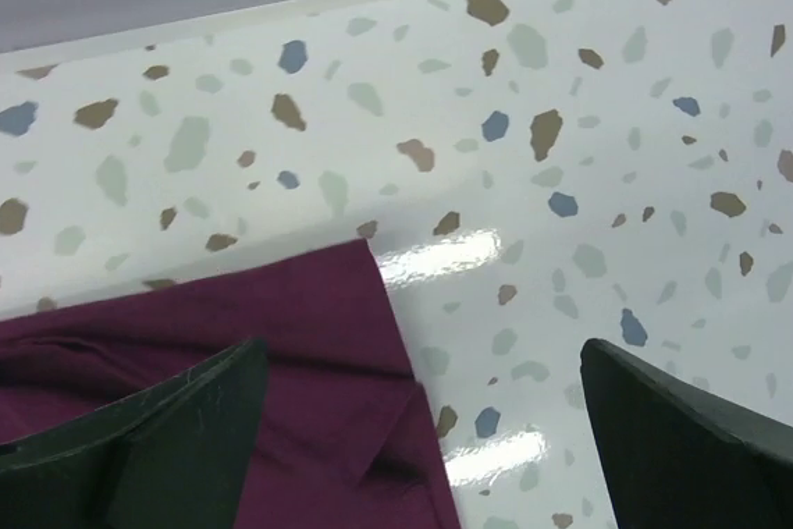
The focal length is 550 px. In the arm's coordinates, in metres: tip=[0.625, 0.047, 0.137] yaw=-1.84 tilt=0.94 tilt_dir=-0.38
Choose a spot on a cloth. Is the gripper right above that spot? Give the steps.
Cloth: at (348, 528)
Going straight down, the gripper lands at: (389, 336)
Offset right in the image ≈ -0.019 m
Offset up in the image ≈ -0.090 m
Image right, in the arm's axes = (cos(yaw), sin(yaw)) = (cos(-1.84), sin(-1.84)) = (-0.266, -0.964)
Image up, in the arm's axes = (-sin(yaw), cos(yaw)) = (0.964, -0.266)
Move = offset right × image right + offset up × image up = -0.019 × (-0.266, -0.964) + (-0.090) × (0.964, -0.266) = (-0.082, 0.042) m
Target = tip + move = (0.625, 0.047) + (-0.082, 0.042) = (0.543, 0.089) m
Distance to move = √((-0.082)² + 0.042²) = 0.092 m
Lined up (within 0.02 m)? 0.092 ≥ 0.02, so no
